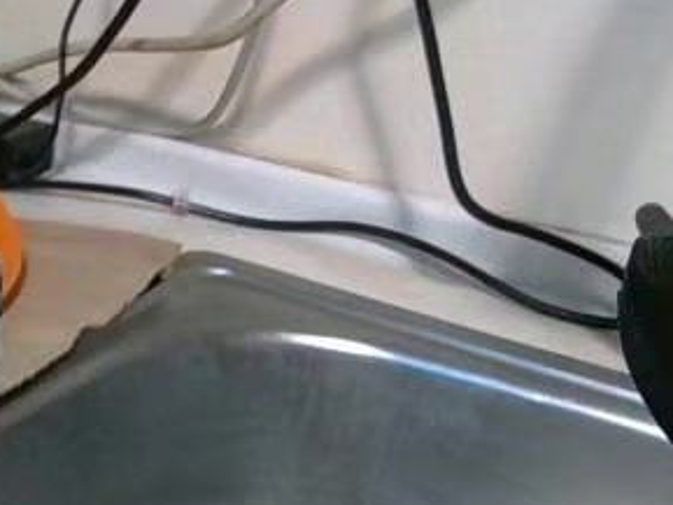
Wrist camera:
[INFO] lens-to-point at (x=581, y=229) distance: 0.49 meters.
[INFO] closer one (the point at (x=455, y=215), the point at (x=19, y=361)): The point at (x=19, y=361).
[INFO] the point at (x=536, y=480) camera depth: 0.41 meters.
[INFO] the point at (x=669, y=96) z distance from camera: 0.45 meters.
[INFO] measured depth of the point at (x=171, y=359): 0.41 meters.
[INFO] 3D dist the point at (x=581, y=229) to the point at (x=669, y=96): 0.08 meters.
